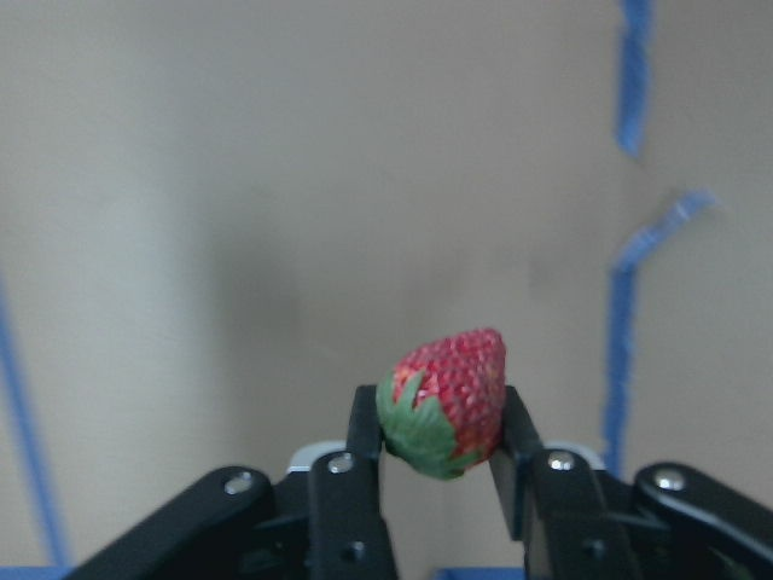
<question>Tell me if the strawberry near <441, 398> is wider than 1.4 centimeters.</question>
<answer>Yes.</answer>
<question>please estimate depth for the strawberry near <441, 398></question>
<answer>Somewhere near 5.2 inches.</answer>
